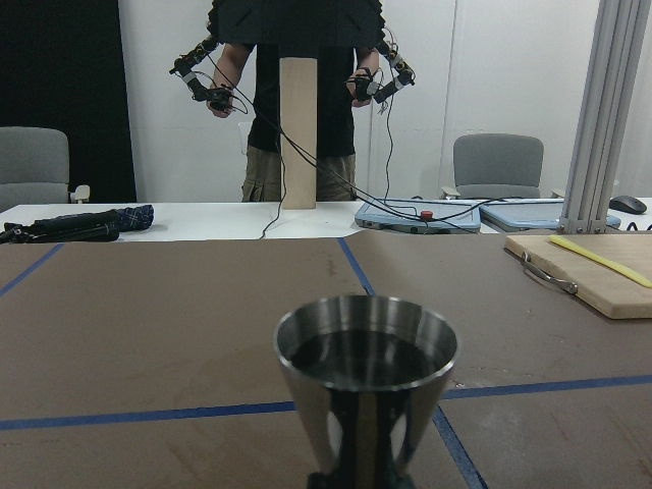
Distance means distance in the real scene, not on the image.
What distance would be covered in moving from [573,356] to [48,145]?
2.32 metres

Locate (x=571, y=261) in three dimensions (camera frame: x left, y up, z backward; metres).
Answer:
(-0.303, -0.018, -0.587)

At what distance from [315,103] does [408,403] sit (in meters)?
1.15

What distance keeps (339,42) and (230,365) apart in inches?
40.10

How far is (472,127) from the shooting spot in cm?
266.1

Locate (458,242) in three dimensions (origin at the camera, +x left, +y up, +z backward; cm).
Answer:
(-19.7, 0.6, -70.6)

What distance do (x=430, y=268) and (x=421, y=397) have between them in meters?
0.45

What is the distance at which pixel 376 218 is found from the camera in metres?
1.13

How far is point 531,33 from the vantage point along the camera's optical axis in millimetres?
2549

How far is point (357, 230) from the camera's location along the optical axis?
3.681 feet

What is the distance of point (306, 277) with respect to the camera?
0.57m

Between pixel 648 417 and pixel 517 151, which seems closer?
pixel 648 417

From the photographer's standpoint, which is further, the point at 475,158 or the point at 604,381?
the point at 475,158

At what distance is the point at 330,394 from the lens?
0.547 ft

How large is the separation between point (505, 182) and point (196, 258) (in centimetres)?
203.5

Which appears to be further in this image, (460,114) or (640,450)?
(460,114)

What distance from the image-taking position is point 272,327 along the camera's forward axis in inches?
17.75

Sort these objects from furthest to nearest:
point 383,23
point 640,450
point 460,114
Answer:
1. point 460,114
2. point 383,23
3. point 640,450

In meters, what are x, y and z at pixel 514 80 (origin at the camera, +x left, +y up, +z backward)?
(-1.042, 0.920, -2.619)

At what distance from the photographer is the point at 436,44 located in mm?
2480

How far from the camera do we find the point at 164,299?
19.89 inches

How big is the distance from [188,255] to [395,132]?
2.13 metres

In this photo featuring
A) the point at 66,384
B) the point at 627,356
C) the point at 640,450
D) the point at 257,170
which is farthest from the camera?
the point at 257,170
